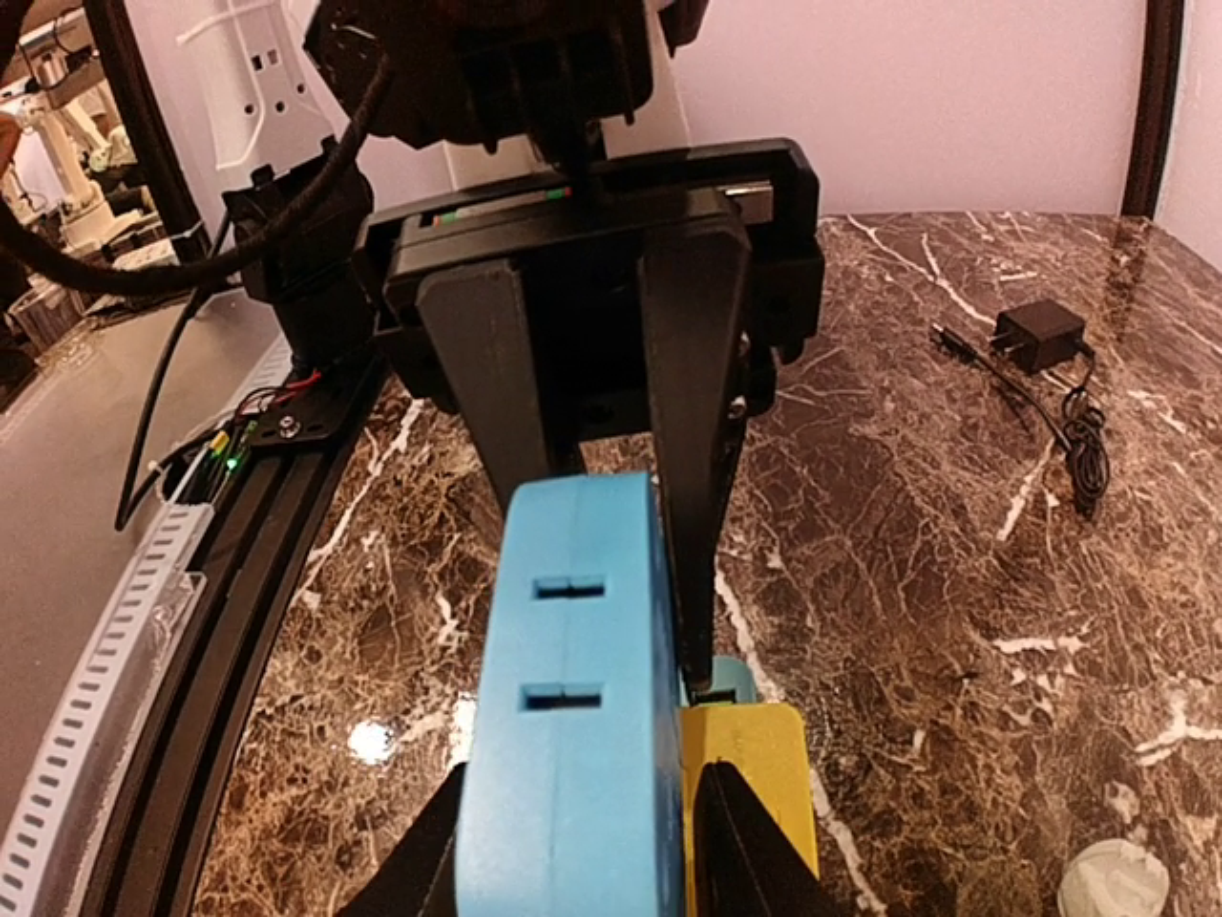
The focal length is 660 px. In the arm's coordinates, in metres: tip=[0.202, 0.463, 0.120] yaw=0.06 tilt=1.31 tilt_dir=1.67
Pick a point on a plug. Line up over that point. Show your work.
Plug: pixel (1037, 335)
Going straight down, the gripper lands at: (646, 909)
Error right in the image ≈ 0.239 m
Error up in the image ≈ 0.240 m
Image right, in the arm's axes = (cos(yaw), sin(yaw)) = (cos(0.06), sin(0.06)) = (0.998, 0.060)
Image up, in the arm's axes = (-sin(yaw), cos(yaw)) = (-0.060, 0.998)
Move = error right × image right + error up × image up = 0.239 × (0.998, 0.060) + 0.240 × (-0.060, 0.998) = (0.224, 0.254) m
Goal = tip + move = (0.202, 0.463) + (0.224, 0.254) = (0.426, 0.717) m
Distance to move = √(0.224² + 0.254²) = 0.339 m
Lined up to begin with (within 0.02 m)? 0.339 ≥ 0.02, so no
